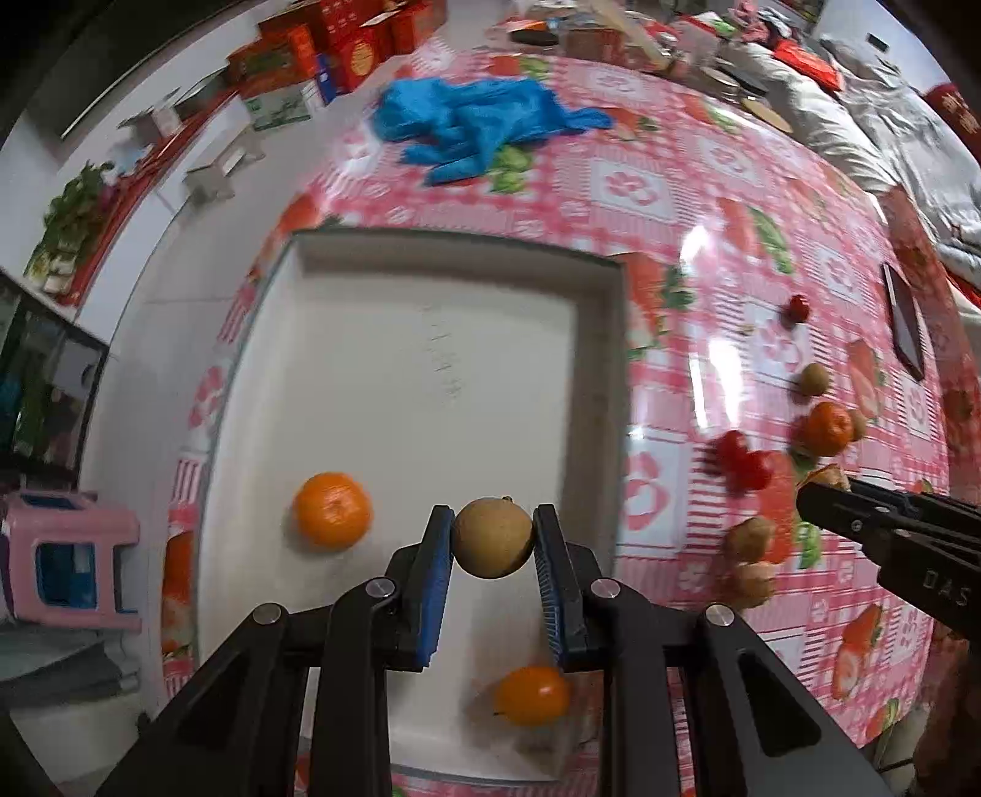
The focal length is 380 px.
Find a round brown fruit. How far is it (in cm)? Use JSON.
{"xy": [492, 538], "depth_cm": 10.5}
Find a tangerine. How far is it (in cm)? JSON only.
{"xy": [333, 510], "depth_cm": 15.8}
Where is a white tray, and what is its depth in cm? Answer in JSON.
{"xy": [430, 344], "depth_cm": 21.4}
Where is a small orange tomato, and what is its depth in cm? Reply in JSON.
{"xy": [532, 694], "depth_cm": 14.2}
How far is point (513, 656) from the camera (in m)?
0.171
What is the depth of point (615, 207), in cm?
25.5
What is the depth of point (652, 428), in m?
0.208
